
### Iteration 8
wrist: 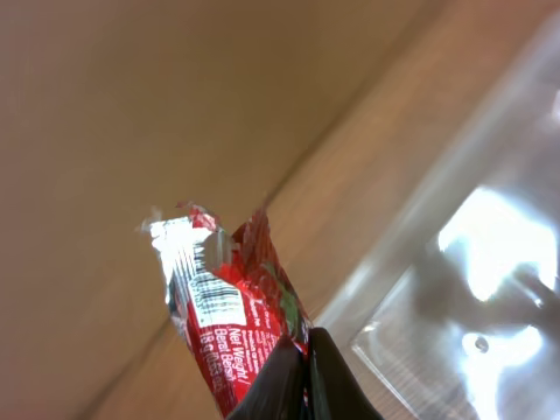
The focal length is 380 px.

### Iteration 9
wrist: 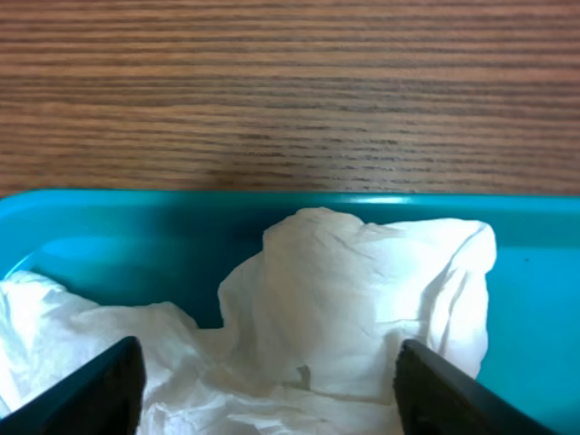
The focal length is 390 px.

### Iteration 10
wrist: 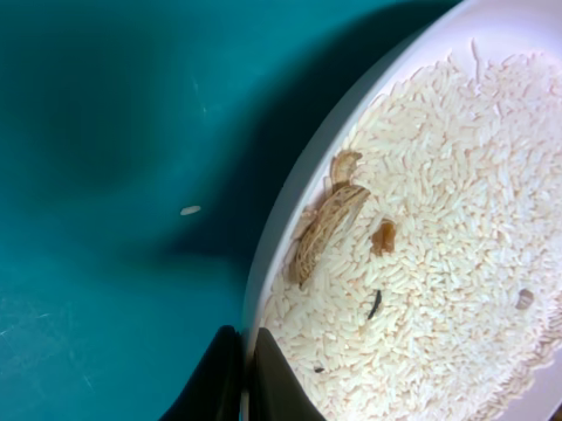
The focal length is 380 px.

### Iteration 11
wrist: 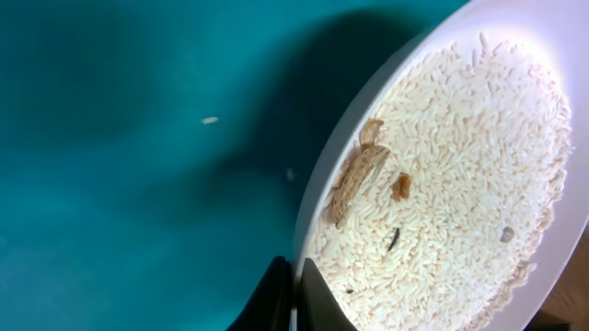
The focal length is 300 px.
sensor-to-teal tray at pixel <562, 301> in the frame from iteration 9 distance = 5 in
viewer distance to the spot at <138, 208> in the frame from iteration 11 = 5 in
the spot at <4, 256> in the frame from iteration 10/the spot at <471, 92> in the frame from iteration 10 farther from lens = the spot at <471, 92> in the frame from iteration 10
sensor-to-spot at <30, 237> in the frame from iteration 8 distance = 11 in
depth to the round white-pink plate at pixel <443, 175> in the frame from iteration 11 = 5 in
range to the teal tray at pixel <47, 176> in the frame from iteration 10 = 4 in
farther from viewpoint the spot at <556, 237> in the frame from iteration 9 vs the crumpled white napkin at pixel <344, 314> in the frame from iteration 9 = the spot at <556, 237> in the frame from iteration 9
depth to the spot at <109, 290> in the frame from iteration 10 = 4 in
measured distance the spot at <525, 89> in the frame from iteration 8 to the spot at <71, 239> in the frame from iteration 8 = 14 in
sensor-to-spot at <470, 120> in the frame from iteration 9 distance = 5 in
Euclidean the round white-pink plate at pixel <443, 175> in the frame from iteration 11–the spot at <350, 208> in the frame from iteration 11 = 2 in
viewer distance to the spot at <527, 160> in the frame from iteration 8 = 12 in
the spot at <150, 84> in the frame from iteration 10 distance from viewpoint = 4 in
